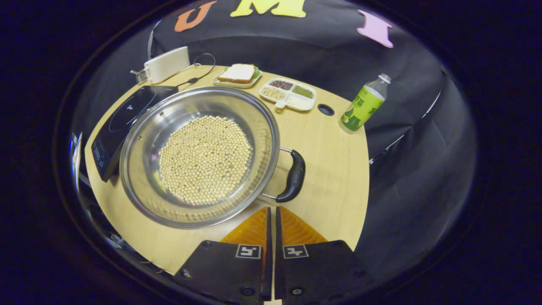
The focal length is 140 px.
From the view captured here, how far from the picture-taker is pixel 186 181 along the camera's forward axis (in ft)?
0.630

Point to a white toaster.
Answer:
(165, 64)

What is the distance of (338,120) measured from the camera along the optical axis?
0.350m

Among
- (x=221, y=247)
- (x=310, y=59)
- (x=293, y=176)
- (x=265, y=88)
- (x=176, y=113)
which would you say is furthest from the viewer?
(x=310, y=59)

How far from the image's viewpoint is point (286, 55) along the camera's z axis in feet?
1.474

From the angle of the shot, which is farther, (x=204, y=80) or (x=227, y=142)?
(x=204, y=80)

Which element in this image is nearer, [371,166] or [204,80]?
[204,80]

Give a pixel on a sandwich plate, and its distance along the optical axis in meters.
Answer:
[237,74], 0.360 meters

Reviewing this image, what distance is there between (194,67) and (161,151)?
0.585 meters

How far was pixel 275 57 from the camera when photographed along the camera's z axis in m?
0.473

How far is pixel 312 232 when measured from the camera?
89mm

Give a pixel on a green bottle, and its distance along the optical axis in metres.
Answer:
(359, 106), 0.258 metres

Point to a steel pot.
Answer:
(258,127)

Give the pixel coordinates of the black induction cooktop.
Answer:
(123, 119)

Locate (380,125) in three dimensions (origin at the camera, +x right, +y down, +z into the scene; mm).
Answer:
(597, -188, 554)

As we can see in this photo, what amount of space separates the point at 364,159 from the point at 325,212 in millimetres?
194

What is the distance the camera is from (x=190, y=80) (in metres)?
0.352

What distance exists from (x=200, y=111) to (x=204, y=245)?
26.7cm

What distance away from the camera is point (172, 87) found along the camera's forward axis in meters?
0.268

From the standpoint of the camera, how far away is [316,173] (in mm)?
258

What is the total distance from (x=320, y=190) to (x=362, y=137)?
0.811ft

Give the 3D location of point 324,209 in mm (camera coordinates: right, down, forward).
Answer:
(97, 111, 220)
